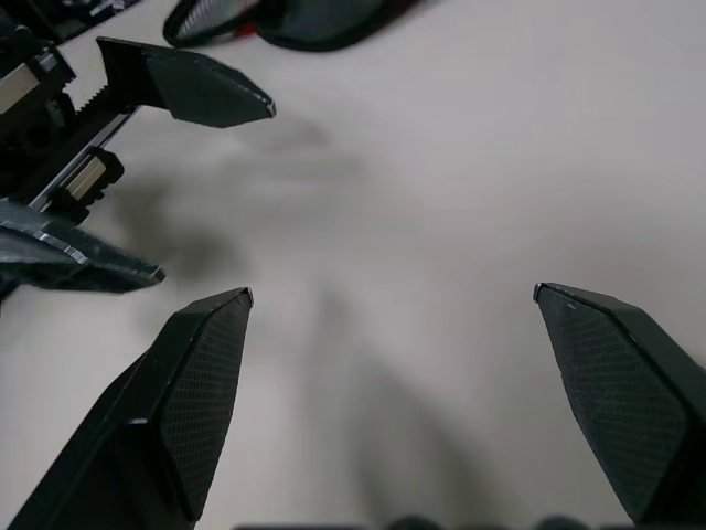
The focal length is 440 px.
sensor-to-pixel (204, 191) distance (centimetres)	20.3
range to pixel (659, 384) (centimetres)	6.3
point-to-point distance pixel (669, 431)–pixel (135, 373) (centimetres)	7.9
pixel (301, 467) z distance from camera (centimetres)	11.4
